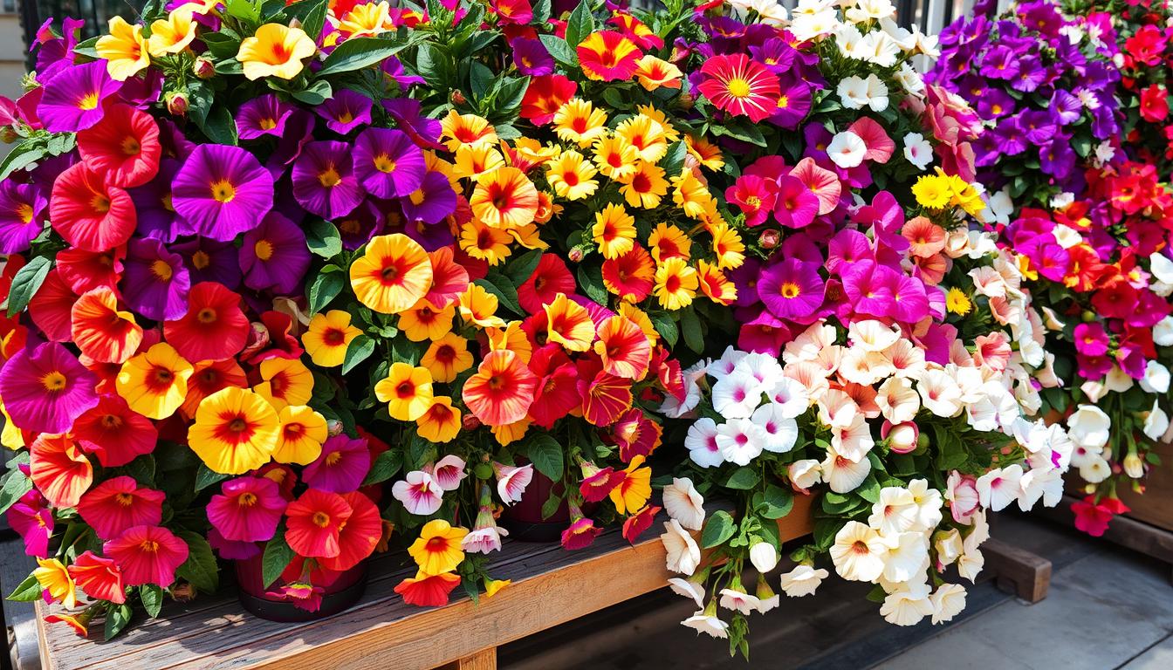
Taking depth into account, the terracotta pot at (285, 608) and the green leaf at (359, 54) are 507 mm apart.
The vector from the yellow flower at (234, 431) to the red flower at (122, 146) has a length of 261 mm.
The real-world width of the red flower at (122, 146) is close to 66 mm.
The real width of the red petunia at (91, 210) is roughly 76 mm.
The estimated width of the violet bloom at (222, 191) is 85 mm.
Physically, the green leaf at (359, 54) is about 82 mm in length.
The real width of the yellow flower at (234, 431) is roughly 78 mm.
